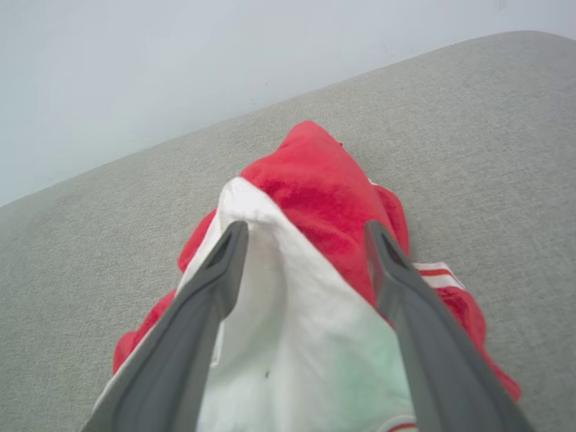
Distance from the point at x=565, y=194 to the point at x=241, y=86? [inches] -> My estimate is 21.7 in.
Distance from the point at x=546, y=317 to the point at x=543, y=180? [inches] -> My estimate is 3.9 in.
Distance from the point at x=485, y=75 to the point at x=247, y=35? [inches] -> My estimate is 15.9 in.
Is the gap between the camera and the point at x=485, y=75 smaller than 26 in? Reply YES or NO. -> YES
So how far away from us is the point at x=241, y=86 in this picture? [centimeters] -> Around 58.6 cm.
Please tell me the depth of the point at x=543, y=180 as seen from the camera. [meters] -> 0.187 m.
